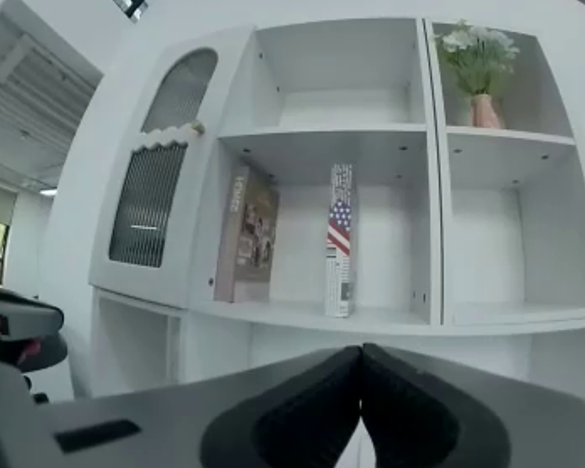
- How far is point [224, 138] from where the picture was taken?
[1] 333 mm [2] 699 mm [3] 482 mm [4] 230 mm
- [3] 482 mm
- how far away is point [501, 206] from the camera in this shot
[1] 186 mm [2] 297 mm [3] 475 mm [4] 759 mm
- [3] 475 mm
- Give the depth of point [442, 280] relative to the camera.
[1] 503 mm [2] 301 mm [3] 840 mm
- [2] 301 mm
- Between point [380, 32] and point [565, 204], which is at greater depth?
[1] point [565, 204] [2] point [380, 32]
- [2] point [380, 32]
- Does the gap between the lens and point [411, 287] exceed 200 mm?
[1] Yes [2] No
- [1] Yes
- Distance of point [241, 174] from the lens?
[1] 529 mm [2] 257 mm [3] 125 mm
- [1] 529 mm
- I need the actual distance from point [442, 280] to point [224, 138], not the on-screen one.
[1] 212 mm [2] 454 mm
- [2] 454 mm
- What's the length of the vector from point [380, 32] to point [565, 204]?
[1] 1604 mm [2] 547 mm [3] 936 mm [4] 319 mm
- [2] 547 mm
